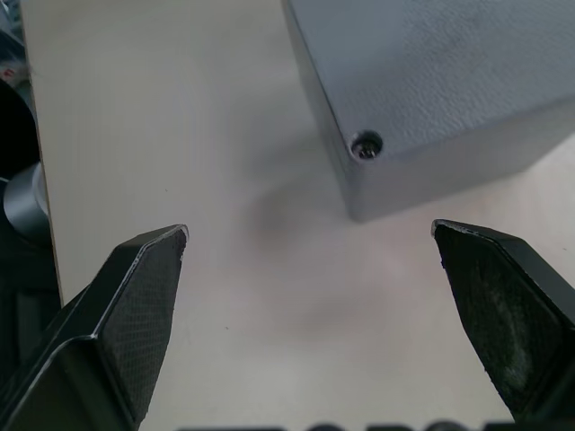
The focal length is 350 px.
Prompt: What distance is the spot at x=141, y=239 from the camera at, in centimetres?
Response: 8.5 cm

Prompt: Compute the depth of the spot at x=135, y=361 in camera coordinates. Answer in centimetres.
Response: 6.6 cm

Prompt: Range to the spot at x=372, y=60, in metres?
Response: 0.101 m

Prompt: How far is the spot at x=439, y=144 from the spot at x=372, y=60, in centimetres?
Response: 3.1 cm

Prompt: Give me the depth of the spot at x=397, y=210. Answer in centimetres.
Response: 14.5 cm

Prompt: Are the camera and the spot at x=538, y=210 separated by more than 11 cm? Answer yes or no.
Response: yes

